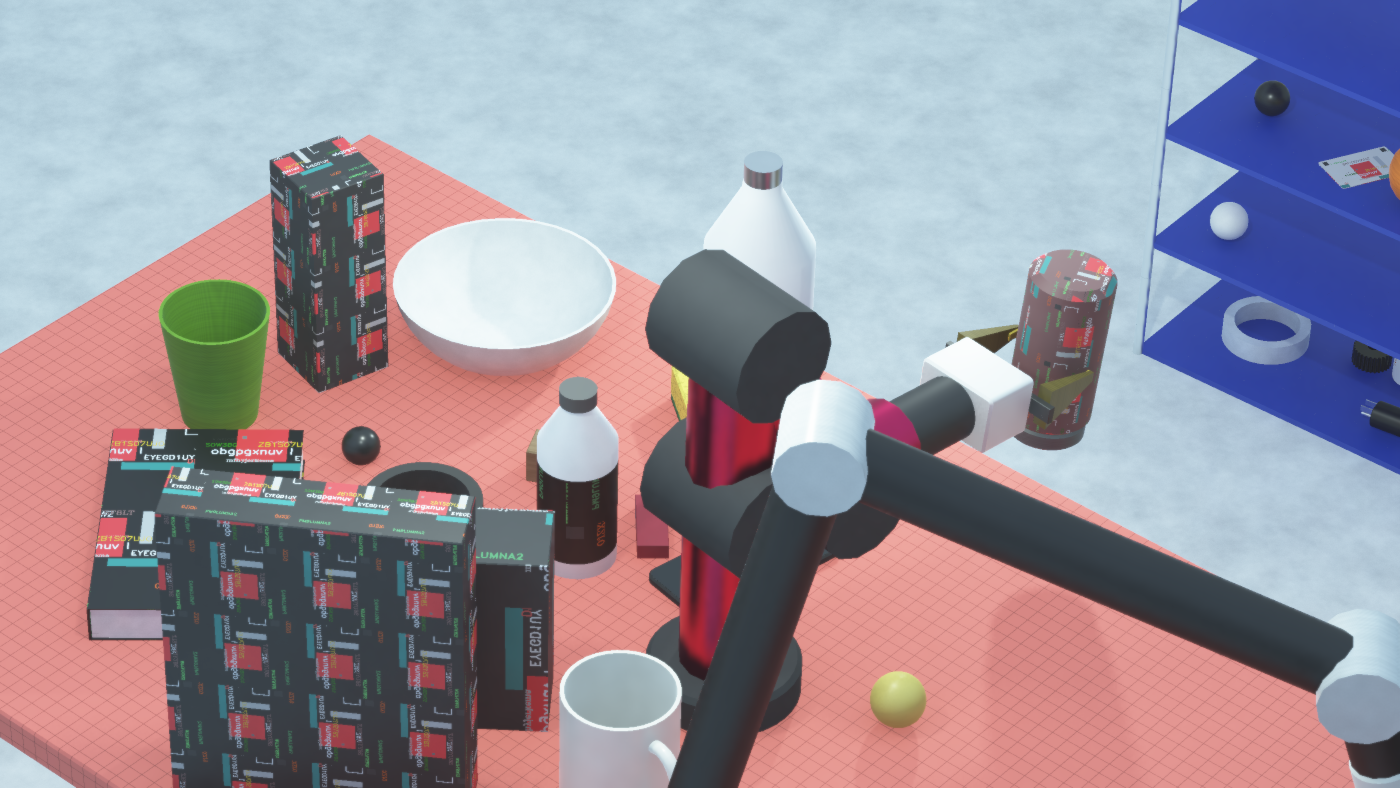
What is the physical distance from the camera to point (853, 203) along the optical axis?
16.639ft

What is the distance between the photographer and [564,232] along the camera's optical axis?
360.6 cm

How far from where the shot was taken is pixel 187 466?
11.116 ft

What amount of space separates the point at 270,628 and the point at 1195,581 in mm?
693

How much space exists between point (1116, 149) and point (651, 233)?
601 mm

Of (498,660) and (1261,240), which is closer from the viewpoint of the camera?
(498,660)

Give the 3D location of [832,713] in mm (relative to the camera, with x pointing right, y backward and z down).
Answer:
(101, -3220, 243)

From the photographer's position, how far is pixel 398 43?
209.72 inches

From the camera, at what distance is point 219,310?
3481 mm

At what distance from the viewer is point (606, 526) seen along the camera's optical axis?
3.319m

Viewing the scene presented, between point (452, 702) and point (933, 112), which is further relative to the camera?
point (933, 112)

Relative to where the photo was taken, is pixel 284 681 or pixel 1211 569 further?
pixel 1211 569

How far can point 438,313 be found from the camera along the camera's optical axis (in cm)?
359.1

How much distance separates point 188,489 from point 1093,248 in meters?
2.204

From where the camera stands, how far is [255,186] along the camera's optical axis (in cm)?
506.8

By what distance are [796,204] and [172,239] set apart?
743 millimetres

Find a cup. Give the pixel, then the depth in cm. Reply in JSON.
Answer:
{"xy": [216, 351], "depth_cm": 340.4}

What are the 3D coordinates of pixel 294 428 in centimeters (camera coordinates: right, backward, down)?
(-33.4, -348.3, 2.8)

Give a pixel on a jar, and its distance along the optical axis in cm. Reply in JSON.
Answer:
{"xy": [1064, 336], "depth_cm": 328.0}
